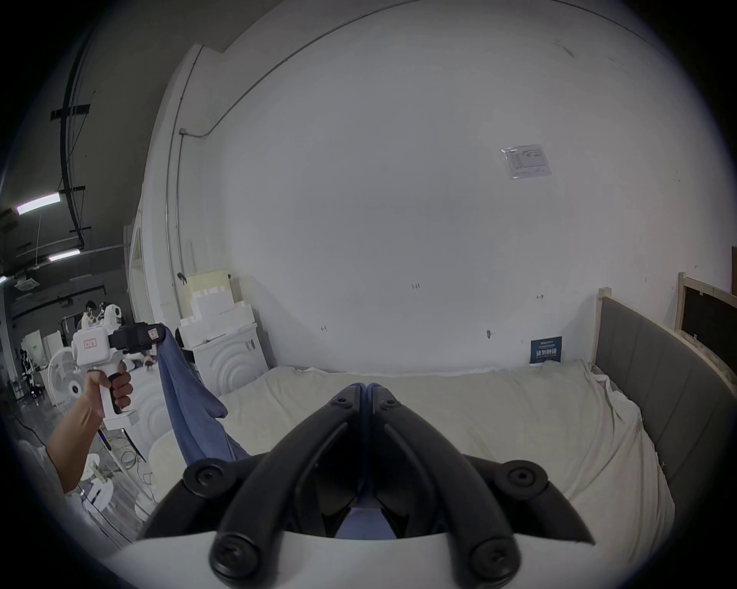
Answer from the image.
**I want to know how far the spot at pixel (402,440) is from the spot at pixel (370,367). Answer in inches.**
50 inches

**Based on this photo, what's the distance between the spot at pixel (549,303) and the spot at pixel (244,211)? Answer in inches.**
84 inches

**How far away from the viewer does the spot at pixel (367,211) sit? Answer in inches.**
43 inches

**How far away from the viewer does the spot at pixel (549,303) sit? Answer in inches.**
31 inches

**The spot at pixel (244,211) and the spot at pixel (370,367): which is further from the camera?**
the spot at pixel (244,211)

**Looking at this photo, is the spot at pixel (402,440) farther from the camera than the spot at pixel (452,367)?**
no

